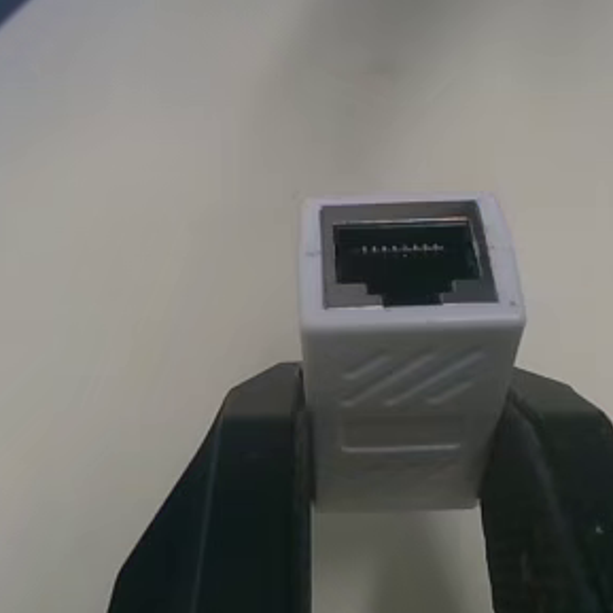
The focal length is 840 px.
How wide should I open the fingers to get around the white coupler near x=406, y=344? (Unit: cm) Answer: Around 2.0 cm across.
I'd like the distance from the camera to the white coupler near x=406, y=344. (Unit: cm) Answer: Somewhere near 7.7 cm.
